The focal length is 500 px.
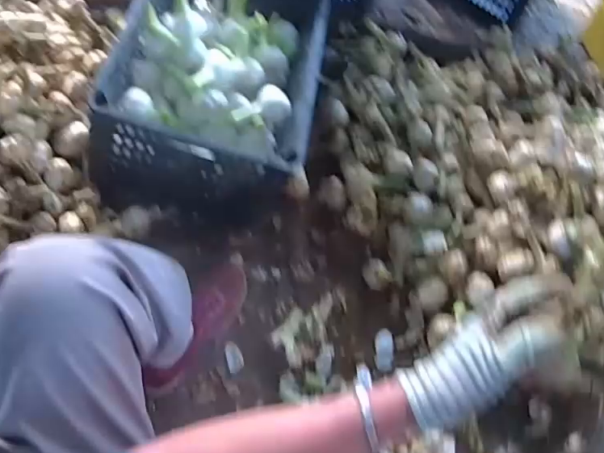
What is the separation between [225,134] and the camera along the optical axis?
0.755 metres

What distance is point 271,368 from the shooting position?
768mm

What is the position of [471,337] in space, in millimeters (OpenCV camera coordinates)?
(124, 78, 337)

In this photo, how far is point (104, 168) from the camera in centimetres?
73.4

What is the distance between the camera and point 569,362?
1.029 feet

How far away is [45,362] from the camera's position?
0.290 m

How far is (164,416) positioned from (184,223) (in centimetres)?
32.3

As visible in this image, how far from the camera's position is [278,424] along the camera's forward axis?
0.315 meters

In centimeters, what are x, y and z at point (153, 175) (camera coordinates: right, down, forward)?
(-23.1, -8.0, 74.8)

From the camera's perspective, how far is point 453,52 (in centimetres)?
104.8

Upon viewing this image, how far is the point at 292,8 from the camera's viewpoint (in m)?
0.895

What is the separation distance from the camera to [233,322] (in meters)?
0.781

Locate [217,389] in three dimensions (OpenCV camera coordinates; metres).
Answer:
(-0.127, 0.255, 0.737)
